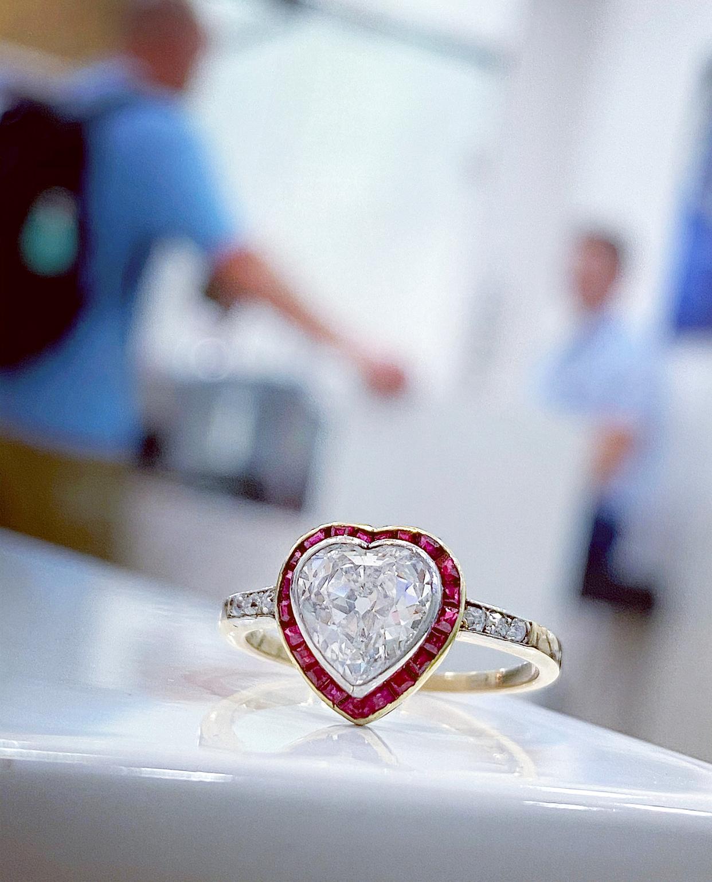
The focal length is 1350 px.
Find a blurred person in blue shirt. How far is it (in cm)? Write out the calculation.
Location: (614, 421)
Opposite edges: (593, 230), (630, 609)
Apparent span = √((630 - 593)² + (609 - 230)²) = 381 px
Actual span ≈ 100.0 cm
Distance from the camera = focal length × actual span / apparent span = 1350 × 100.0 / 381 = 354.3 cm
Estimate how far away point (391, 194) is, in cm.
399.5
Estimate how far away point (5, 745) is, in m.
1.010
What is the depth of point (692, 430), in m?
3.397
